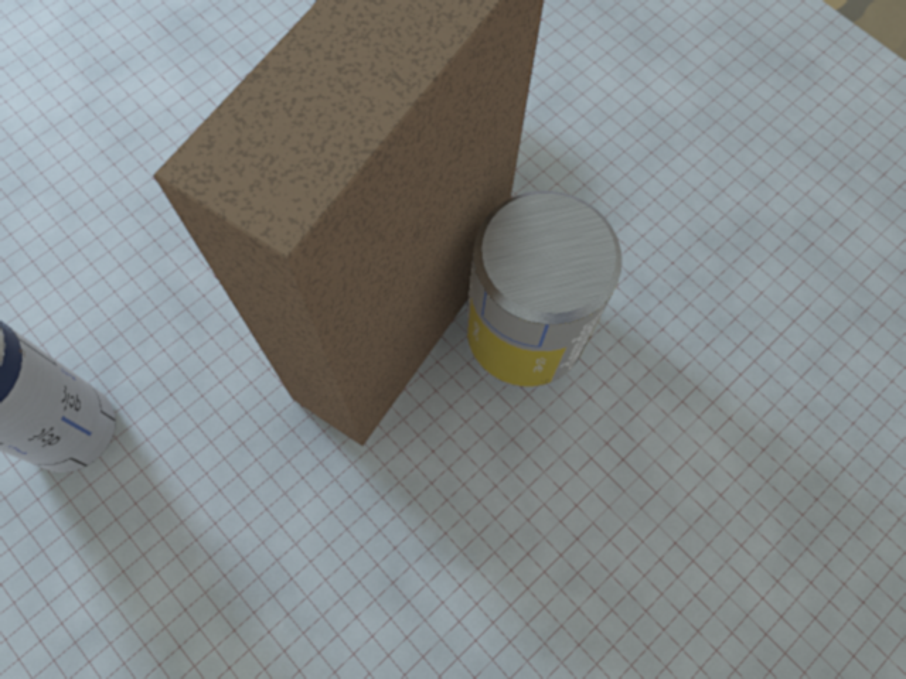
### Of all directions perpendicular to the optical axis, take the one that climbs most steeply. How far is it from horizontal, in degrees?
21 deg.

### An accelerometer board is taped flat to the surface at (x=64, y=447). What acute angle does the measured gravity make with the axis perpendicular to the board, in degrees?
90 deg.

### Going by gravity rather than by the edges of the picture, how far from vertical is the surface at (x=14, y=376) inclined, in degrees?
0 deg.

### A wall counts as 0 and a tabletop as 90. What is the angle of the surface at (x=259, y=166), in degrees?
90 deg.

